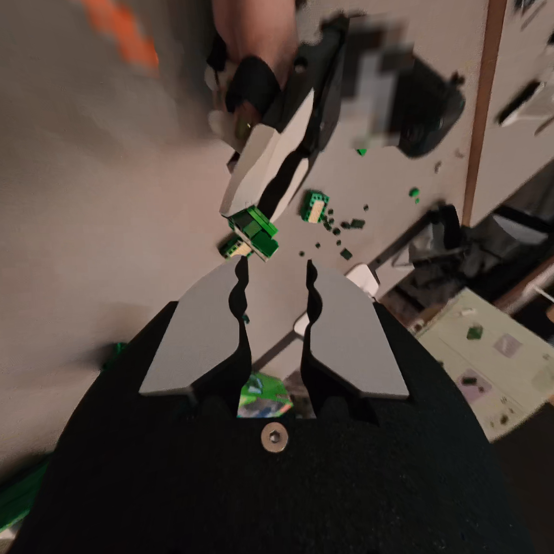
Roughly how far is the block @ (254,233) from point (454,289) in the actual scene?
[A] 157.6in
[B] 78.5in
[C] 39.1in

A

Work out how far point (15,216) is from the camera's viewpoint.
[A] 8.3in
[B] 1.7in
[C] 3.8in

A

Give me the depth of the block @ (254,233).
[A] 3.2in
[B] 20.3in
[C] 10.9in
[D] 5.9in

D

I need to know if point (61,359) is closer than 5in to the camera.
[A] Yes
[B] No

B

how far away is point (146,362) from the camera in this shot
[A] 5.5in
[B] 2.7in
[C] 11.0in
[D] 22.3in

B

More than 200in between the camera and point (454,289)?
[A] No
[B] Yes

A

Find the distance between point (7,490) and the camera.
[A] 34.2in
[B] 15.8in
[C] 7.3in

B

